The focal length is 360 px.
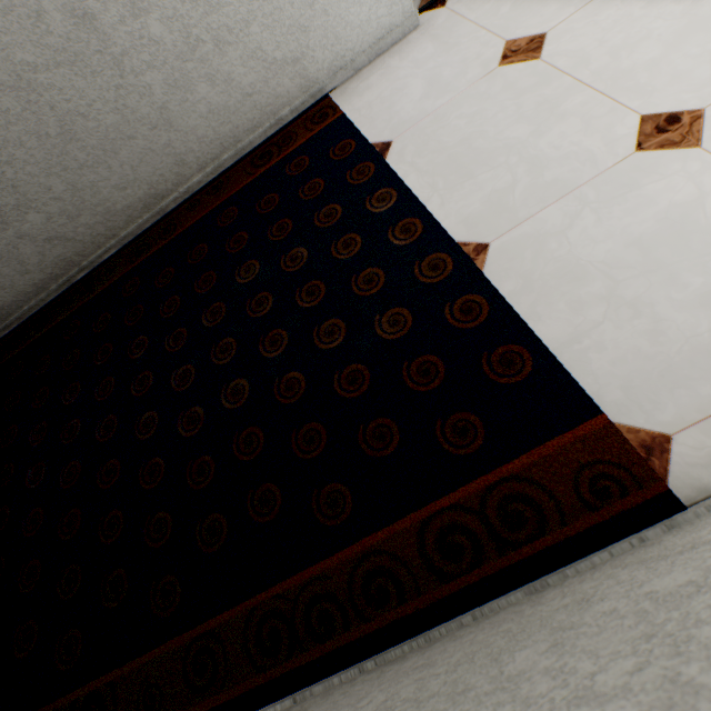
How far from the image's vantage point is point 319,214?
5.24ft

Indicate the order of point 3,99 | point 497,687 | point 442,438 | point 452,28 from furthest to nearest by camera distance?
1. point 452,28
2. point 3,99
3. point 442,438
4. point 497,687

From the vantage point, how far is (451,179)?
1396mm

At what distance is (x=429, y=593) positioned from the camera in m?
0.91

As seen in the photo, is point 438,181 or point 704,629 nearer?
point 704,629

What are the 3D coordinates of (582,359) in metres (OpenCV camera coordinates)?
(0.63, 0.01, 0.99)

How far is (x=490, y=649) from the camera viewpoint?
1.92ft

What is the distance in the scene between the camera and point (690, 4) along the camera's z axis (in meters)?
1.28

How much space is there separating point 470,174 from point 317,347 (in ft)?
2.91

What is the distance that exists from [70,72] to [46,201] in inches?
25.3

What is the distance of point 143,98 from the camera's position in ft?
5.42

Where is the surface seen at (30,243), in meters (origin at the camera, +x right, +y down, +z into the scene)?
(-1.77, -0.61, 1.94)

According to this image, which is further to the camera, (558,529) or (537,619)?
(558,529)

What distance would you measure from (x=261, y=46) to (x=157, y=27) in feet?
1.44

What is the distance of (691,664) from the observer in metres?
0.31

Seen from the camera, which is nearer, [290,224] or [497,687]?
[497,687]

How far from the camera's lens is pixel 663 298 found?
3.17 feet

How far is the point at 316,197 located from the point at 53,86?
1178mm

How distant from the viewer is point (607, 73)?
51.4 inches

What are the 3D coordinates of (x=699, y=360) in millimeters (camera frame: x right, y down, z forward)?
(857, 12, 886)

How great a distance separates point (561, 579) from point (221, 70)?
2.32 metres

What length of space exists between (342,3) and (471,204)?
4.10 ft

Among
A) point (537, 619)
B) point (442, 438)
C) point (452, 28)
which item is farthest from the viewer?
point (452, 28)
